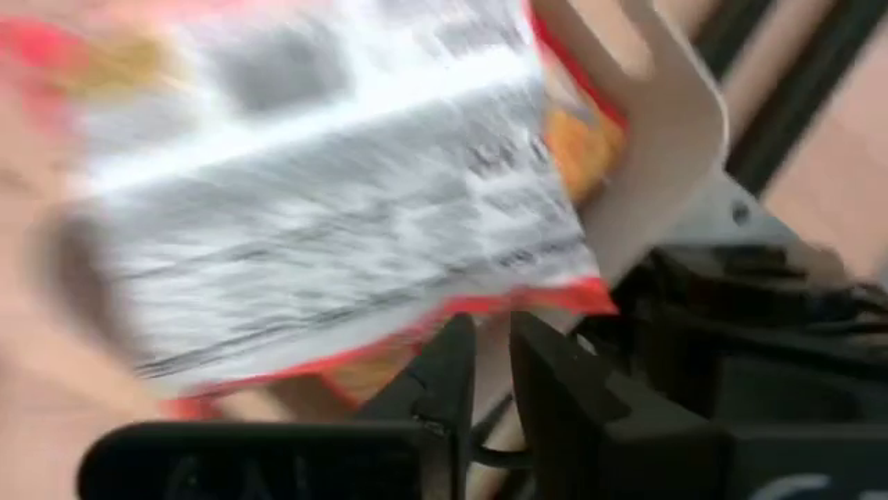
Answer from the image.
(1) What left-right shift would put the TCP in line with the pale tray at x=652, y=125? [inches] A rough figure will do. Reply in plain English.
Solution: The lateral offset of the pale tray at x=652, y=125 from the gripper fingertips is 3 in right.
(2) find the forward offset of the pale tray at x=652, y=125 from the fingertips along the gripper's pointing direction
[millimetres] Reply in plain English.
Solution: Along where the gripper points, the separation between its tips and the pale tray at x=652, y=125 is 88 mm.
